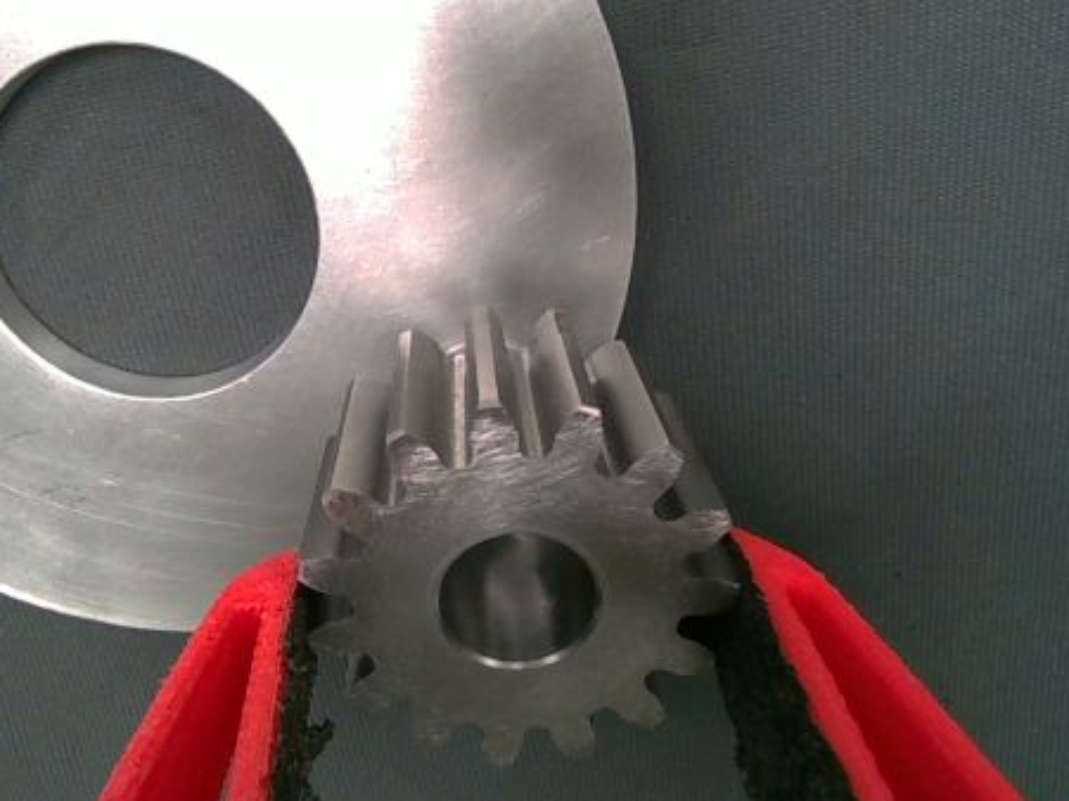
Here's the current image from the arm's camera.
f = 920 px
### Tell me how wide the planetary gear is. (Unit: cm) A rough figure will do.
4 centimeters.

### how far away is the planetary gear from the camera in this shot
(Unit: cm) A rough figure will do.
9 centimeters.

